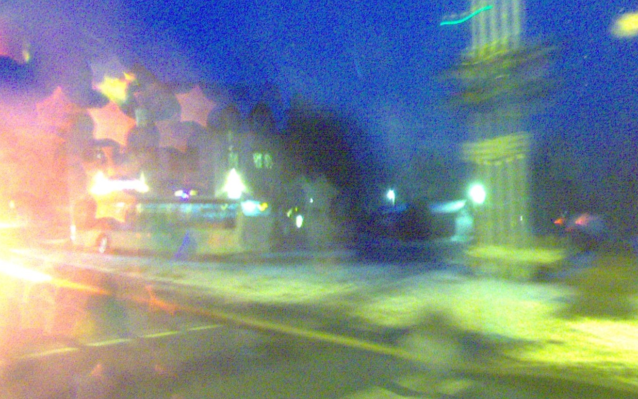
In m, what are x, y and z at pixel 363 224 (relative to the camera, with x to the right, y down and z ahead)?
(4.67, 2.56, 52.99)

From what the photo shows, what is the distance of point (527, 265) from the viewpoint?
14267 millimetres

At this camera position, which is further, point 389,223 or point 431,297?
point 389,223

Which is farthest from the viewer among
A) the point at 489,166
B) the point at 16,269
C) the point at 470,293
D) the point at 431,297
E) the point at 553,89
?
the point at 16,269

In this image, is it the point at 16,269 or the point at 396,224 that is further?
the point at 396,224

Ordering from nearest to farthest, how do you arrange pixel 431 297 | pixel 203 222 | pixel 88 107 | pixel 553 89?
pixel 553 89, pixel 431 297, pixel 203 222, pixel 88 107

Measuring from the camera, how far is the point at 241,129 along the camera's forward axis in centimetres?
4921

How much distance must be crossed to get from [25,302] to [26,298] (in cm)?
69

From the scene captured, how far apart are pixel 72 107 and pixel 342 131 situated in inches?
1142

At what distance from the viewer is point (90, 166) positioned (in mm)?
45982

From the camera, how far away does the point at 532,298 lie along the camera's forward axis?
33.4ft

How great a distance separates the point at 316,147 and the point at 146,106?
80.1ft

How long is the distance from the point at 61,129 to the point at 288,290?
133 feet

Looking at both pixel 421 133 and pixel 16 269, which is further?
pixel 16 269

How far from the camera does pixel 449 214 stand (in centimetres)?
5235

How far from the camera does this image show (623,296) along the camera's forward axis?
695 centimetres

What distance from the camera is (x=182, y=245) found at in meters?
25.5

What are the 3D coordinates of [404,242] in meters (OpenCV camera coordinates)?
(7.72, 3.72, 45.64)

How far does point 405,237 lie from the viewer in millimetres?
46639

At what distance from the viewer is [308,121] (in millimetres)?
30128

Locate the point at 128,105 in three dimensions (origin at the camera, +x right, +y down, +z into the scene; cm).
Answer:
(-1673, -806, 4685)

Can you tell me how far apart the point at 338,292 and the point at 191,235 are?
50.7ft

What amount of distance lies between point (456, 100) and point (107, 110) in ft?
149
